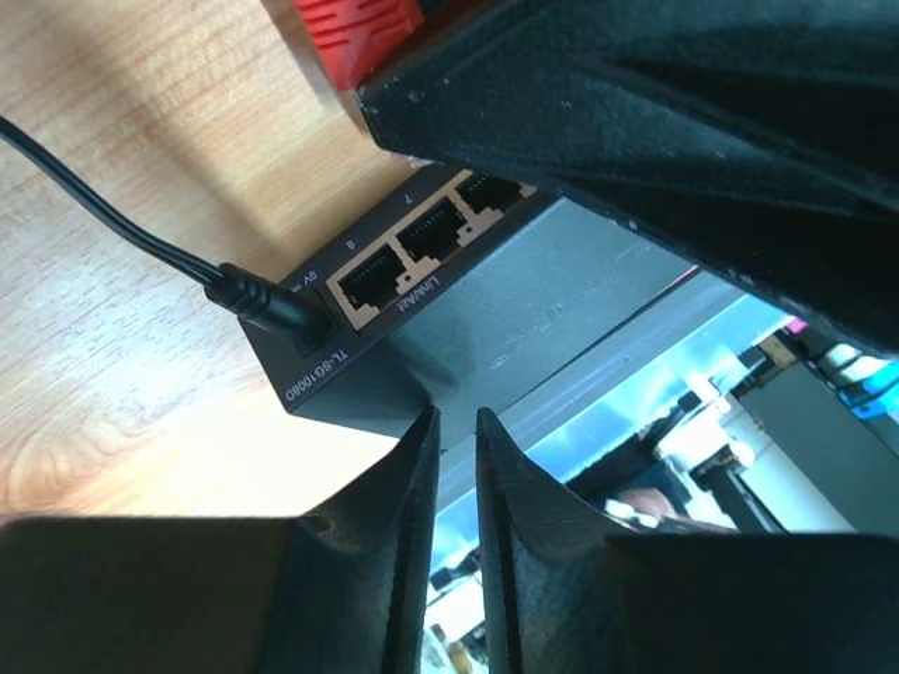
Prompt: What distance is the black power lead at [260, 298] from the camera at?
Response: From the lens, the black power lead at [260, 298] is about 0.09 metres away.

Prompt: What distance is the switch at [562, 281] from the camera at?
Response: From the lens, the switch at [562, 281] is about 0.13 metres away.

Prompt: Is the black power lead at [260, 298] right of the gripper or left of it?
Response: The lateral correction needed for the black power lead at [260, 298] is to the left.

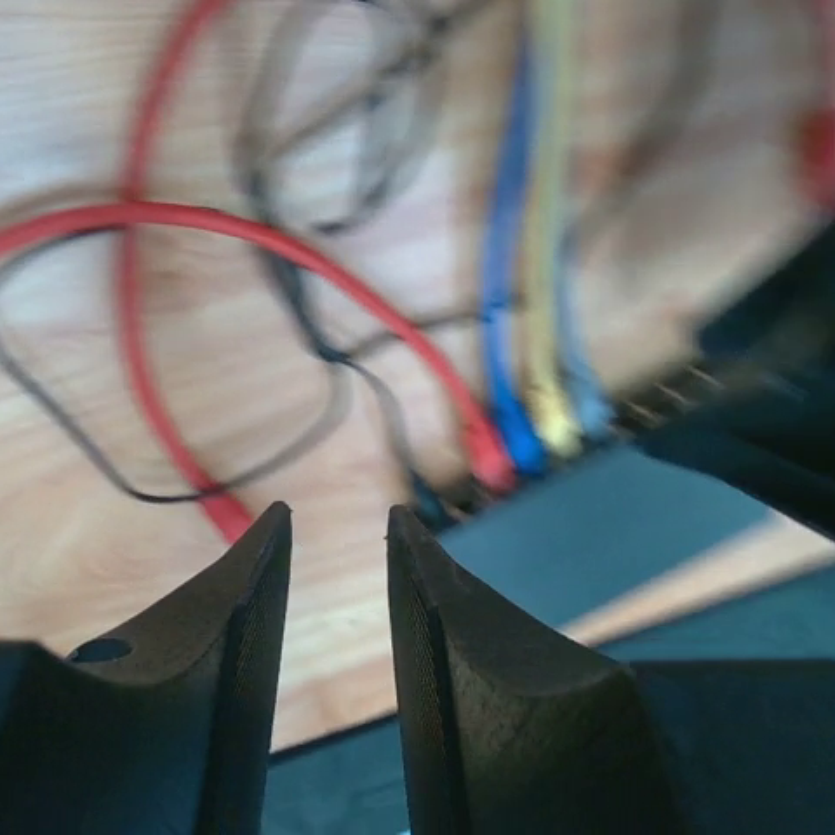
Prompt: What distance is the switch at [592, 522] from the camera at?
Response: From the lens, the switch at [592, 522] is about 0.29 metres away.

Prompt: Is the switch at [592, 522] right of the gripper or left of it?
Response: The lateral correction needed for the switch at [592, 522] is to the right.

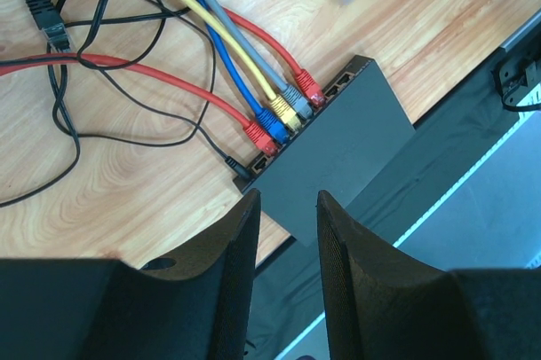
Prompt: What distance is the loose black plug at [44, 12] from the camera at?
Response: From the lens, the loose black plug at [44, 12] is about 0.20 metres away.

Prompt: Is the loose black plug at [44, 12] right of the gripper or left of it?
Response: The lateral correction needed for the loose black plug at [44, 12] is to the left.

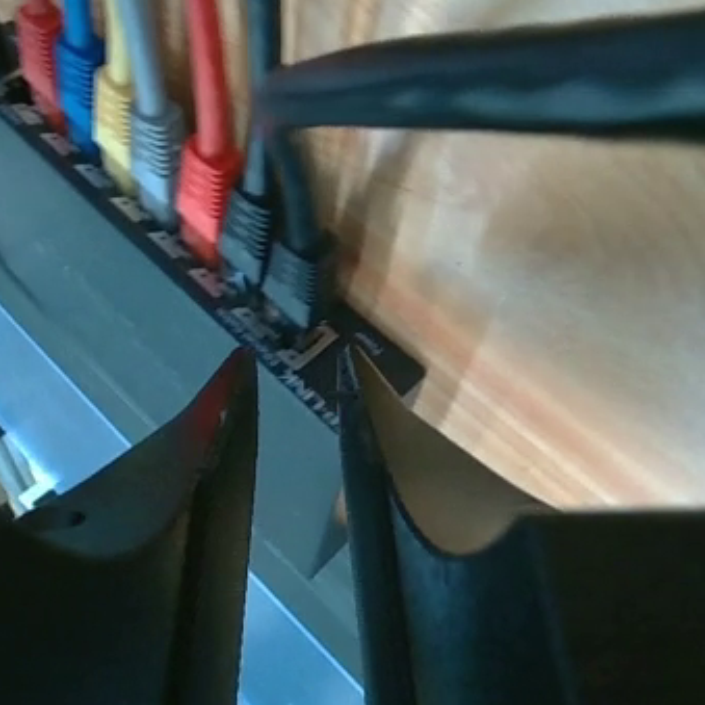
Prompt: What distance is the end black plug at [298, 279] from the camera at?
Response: From the lens, the end black plug at [298, 279] is about 0.16 metres away.

